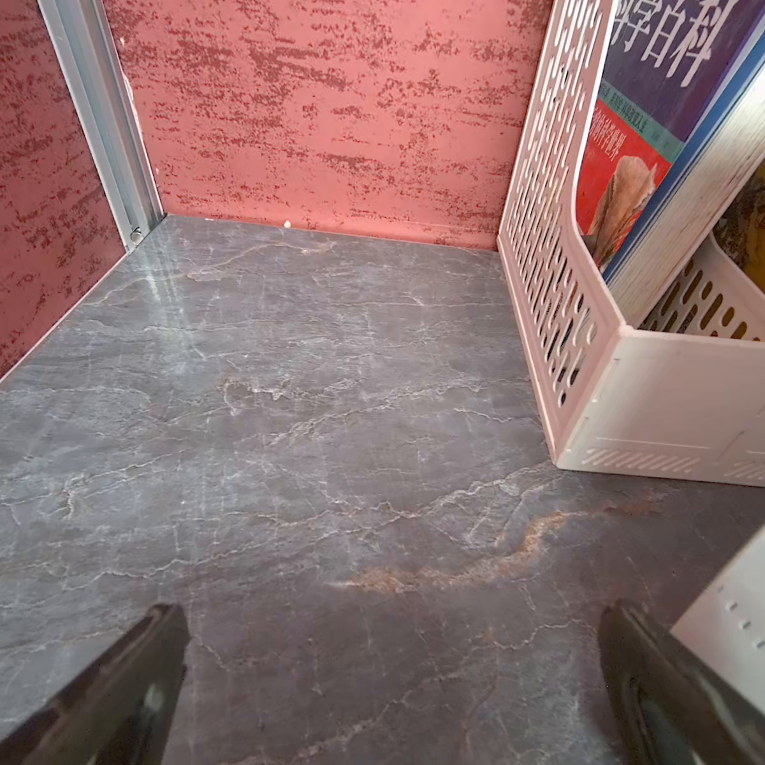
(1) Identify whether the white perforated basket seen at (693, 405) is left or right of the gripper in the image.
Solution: Right.
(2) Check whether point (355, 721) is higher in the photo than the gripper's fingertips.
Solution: No.
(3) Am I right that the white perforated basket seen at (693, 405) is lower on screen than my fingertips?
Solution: No.
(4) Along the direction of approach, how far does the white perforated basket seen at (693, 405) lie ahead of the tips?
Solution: About 0.113 m.
